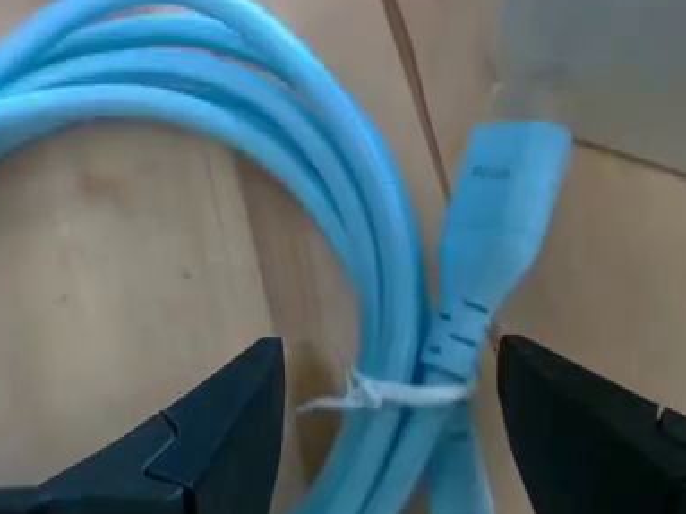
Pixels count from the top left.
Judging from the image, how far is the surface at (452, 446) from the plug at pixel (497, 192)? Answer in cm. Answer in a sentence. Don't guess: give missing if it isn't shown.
The estimated distance from the plug at pixel (497, 192) to the surface at (452, 446) is 4.6 centimeters.
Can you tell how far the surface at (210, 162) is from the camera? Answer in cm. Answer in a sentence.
The range from the camera to the surface at (210, 162) is 13.5 centimeters.
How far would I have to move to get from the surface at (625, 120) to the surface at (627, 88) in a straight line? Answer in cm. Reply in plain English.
Straight-line distance, the surface at (625, 120) to the surface at (627, 88): 1.1 centimeters.
